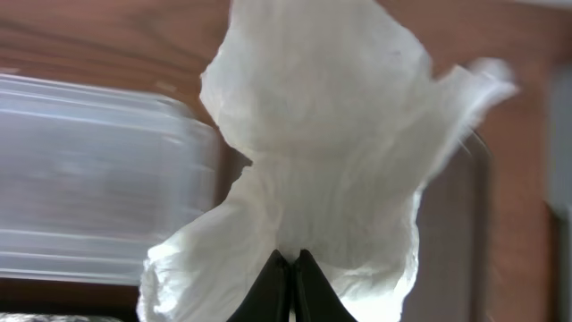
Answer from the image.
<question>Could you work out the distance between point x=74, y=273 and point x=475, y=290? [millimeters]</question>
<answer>423 mm.</answer>
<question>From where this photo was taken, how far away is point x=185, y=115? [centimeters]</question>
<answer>31.0 cm.</answer>
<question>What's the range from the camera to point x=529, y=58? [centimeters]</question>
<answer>36.0 cm.</answer>
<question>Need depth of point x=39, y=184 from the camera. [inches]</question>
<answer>11.3 in.</answer>
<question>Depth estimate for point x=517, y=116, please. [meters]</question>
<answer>0.350 m.</answer>
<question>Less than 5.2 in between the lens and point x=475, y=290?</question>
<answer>No.</answer>
